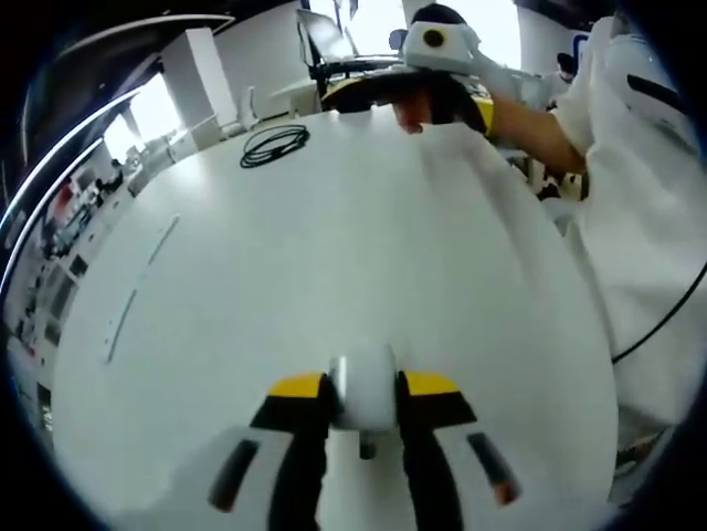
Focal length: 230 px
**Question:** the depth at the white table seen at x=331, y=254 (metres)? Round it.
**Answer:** The white table seen at x=331, y=254 appears at a camera distance of 0.21 m.

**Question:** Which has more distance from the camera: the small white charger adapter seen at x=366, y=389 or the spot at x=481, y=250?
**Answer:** In terms of distance to the camera, between the spot at x=481, y=250 and the small white charger adapter seen at x=366, y=389 the larger belongs to the spot at x=481, y=250.

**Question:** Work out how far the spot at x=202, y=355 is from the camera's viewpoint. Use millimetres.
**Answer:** Seen from the camera, the spot at x=202, y=355 lies at a depth of 162 mm.

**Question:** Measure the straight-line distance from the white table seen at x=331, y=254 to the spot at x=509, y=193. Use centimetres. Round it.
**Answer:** From the white table seen at x=331, y=254 to the spot at x=509, y=193 it is 23 cm.

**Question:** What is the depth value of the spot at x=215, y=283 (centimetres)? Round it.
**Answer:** In this image, the depth of the spot at x=215, y=283 is roughly 21 cm.

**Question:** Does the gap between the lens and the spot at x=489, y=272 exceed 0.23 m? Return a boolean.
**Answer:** false

